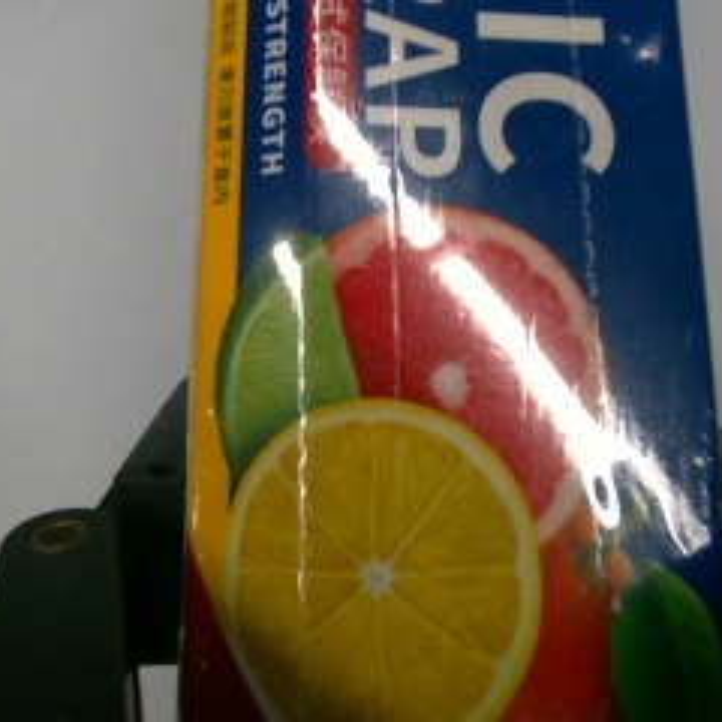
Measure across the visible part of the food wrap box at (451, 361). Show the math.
Real size ≈ 5.6 cm
Edges: (197, 361), (708, 361)
Size in pixels = 708 − 197 = 511 px
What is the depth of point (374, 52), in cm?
7.8
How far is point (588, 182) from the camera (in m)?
0.074
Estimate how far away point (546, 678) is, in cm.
6.3
